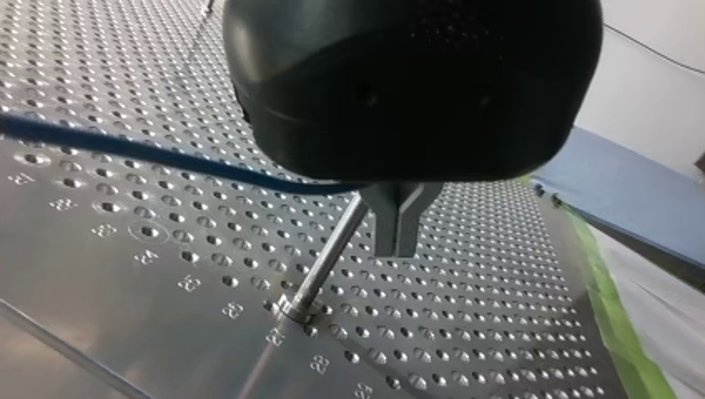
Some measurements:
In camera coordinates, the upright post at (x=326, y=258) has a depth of 20.6 centimetres.
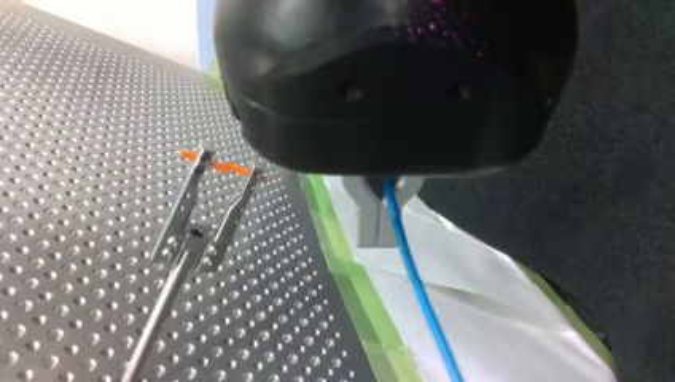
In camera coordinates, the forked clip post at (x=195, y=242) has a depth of 23.0 centimetres.
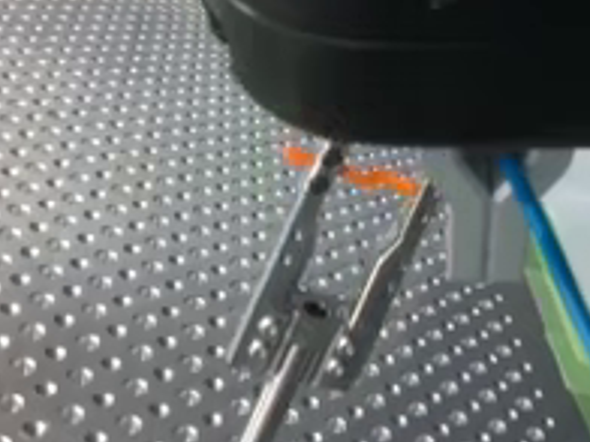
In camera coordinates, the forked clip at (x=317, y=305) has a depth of 21.8 centimetres.
